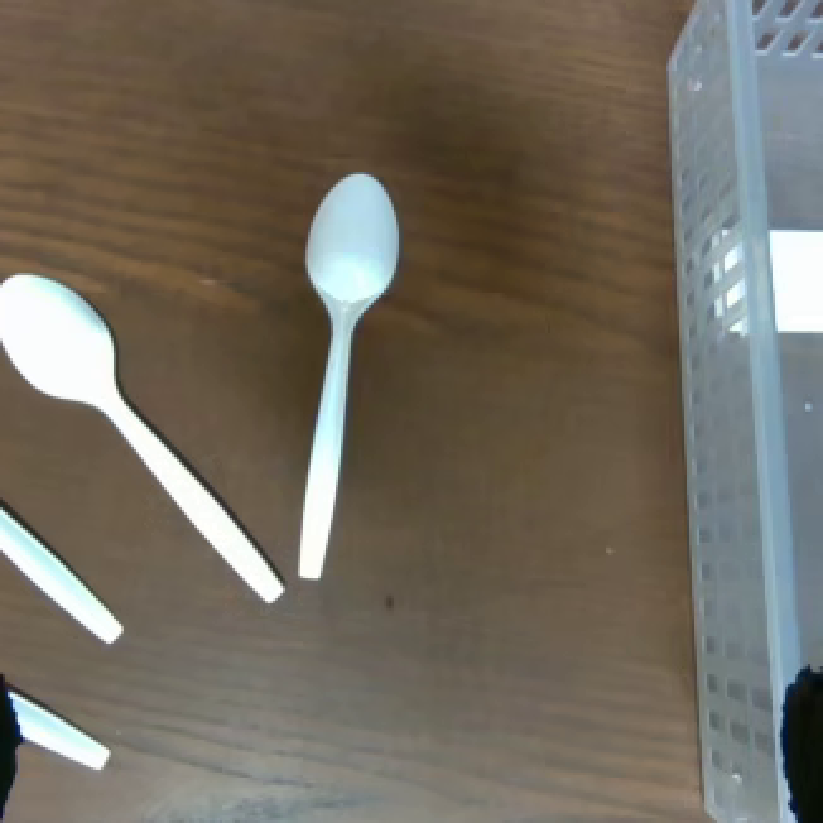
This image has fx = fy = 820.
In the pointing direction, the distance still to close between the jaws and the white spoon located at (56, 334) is 23.7 cm.
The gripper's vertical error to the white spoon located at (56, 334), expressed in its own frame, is 3.8 cm down.
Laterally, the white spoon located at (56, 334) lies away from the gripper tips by 13.2 cm left.
